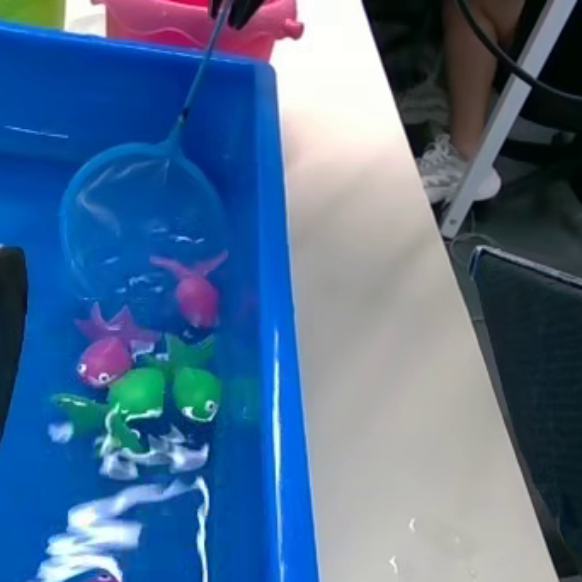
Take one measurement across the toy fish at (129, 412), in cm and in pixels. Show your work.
Actual span ~ 3.1 cm
Opposite edges: (76, 431), (161, 402)
Span in pixels = sqrt((161 - 76)**2 + (431 - 402)**2) = 90 px
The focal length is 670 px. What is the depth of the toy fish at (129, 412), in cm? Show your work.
Distance from the camera = focal length * actual span / span in pixels = 670 * 3.1 / 90 = 23.1 cm
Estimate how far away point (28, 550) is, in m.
0.203
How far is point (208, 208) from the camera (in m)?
0.294
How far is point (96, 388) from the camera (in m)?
0.245
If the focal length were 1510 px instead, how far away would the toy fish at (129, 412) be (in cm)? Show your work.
Distance from the camera = focal length * actual span / span in pixels = 1510 * 3.1 / 90 = 52.0 cm
